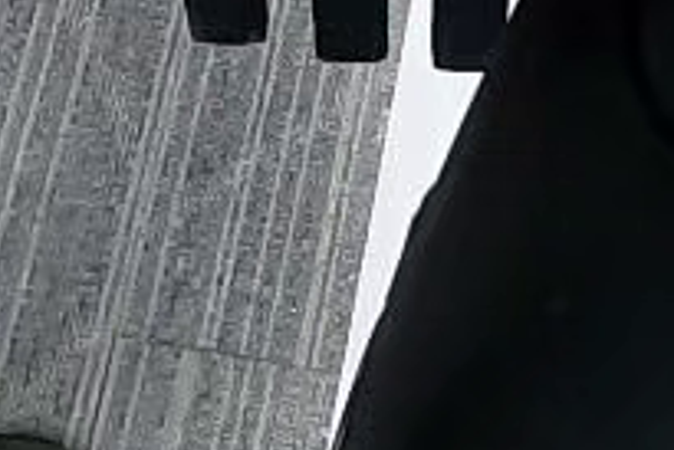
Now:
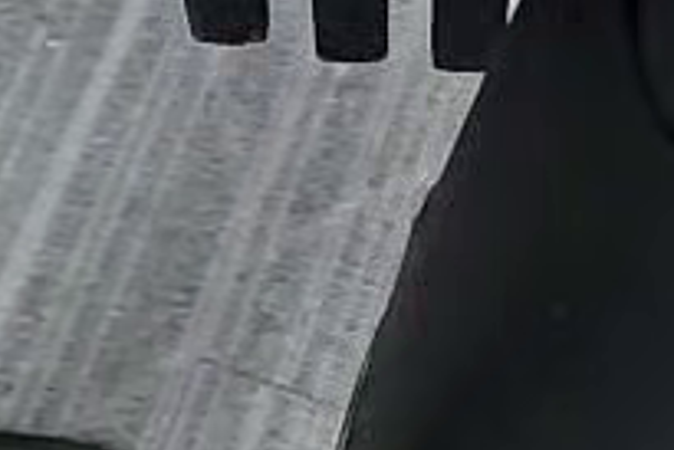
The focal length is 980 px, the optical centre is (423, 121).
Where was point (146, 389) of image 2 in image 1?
[66, 371]
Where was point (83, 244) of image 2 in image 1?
out of view
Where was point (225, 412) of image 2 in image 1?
[152, 382]
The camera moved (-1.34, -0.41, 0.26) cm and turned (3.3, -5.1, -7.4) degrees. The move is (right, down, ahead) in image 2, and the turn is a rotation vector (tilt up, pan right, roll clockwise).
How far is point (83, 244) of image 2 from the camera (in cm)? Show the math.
Match in image 1: out of view, so can't triangulate
Depth ≈ 62.6 cm
